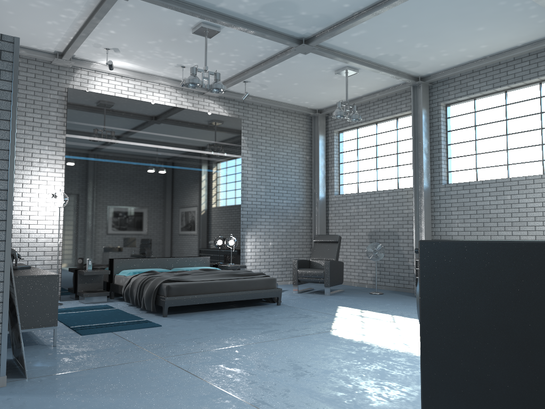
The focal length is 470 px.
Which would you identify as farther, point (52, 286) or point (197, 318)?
point (197, 318)

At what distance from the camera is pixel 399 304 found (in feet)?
24.3

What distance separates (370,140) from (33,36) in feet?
21.7

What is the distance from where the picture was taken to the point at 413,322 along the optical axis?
581 centimetres

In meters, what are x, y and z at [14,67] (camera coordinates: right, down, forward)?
(-1.88, -1.00, 3.43)

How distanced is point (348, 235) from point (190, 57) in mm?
5035

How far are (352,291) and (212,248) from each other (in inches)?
113

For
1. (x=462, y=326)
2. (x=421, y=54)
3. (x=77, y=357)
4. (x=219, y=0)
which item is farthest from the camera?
(x=421, y=54)

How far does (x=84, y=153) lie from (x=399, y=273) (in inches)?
244

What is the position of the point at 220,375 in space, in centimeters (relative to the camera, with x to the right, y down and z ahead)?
(-39, 129, 357)

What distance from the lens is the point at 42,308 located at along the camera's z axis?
443cm

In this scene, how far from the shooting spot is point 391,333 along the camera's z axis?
519cm

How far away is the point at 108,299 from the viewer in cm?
784

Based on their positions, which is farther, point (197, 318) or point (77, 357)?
point (197, 318)

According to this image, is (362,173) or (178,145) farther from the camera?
(362,173)

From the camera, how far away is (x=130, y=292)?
22.7ft

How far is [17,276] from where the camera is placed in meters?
4.33

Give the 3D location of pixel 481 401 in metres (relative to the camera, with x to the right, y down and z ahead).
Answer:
(0.24, 0.23, 0.55)

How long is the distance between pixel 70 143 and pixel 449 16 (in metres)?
6.08

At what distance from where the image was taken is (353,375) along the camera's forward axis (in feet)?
11.8

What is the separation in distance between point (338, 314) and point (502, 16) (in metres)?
4.57

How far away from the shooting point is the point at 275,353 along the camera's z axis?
4262 millimetres

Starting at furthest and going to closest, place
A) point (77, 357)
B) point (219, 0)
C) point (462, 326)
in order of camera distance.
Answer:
point (219, 0), point (77, 357), point (462, 326)
